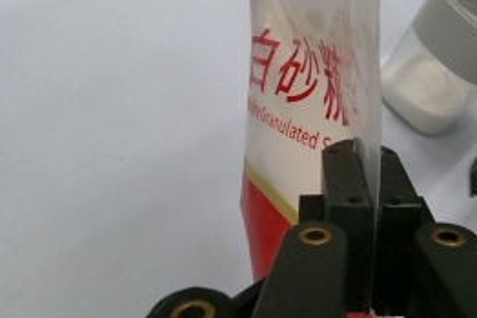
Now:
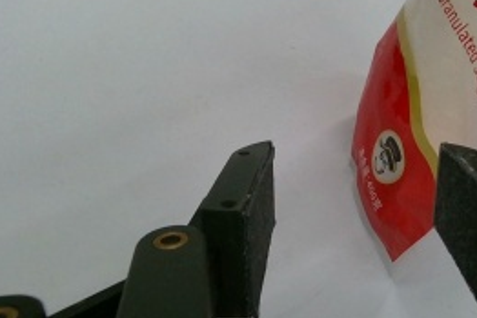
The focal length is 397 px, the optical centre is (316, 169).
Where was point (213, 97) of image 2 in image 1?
[22, 240]
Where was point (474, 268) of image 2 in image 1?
on the gripper
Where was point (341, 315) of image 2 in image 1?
out of view
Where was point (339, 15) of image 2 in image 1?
[175, 108]
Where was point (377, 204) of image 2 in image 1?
out of view
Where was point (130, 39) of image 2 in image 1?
out of view
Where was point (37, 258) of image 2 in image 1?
out of view
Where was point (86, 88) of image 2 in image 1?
out of view
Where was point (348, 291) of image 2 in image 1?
out of view
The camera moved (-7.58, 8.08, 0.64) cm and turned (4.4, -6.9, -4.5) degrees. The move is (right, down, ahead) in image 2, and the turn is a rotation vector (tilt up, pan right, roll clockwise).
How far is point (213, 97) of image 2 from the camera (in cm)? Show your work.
In image 1: (22, 240)
Lens distortion: small
Without the rotation = (22, 240) rotated by (-4.4, 6.9, 4.5) degrees = (82, 245)
Shift in y = 245 - 97 = 148 px
Pixels from centre = 245 - 169 = 76 px
Depth = (focal length * move down - pixels from centre * move ahead) / shift = (397 * 8.08 - 76 * 0.64) / 148 = (3207.76 - 48.64) / 148 = 3159.12 / 148 = 21.3 cm
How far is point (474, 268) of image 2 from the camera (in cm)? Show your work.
In image 1: it moves with the camera, so can't triangulate
Estimated depth: about 8.4 cm
